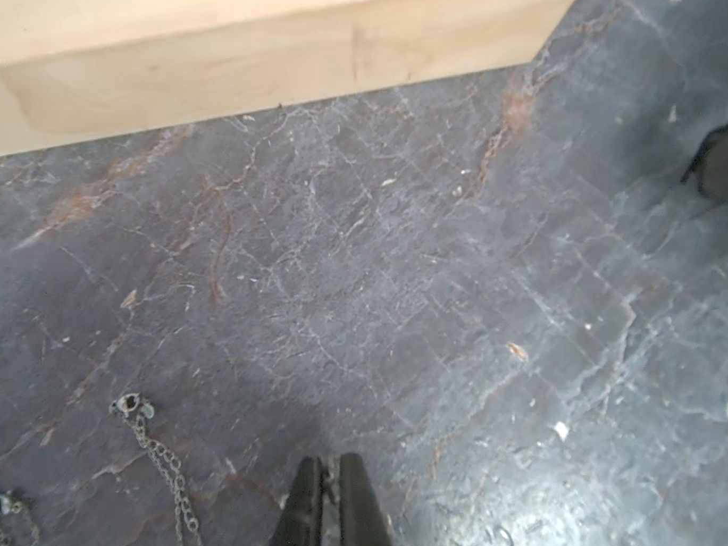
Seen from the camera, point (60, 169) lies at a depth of 11.8cm.
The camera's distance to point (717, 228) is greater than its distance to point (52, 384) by 3.1cm.
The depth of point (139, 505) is 10.1cm.
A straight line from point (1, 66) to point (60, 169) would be 3.8cm long.
